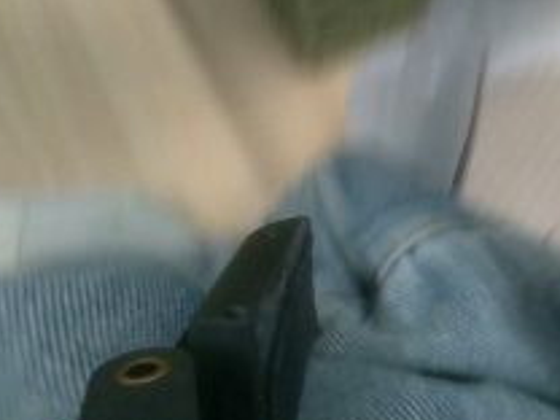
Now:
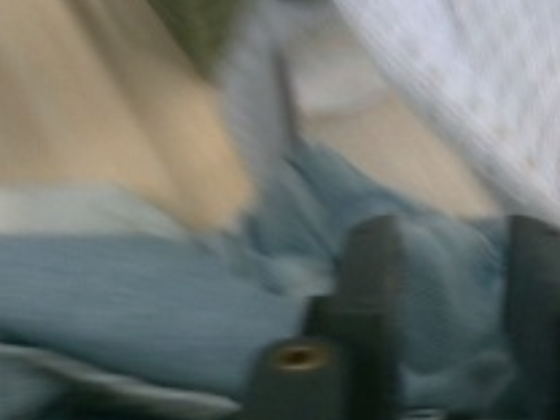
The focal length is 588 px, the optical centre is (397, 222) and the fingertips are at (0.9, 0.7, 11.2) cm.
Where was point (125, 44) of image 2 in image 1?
[217, 27]
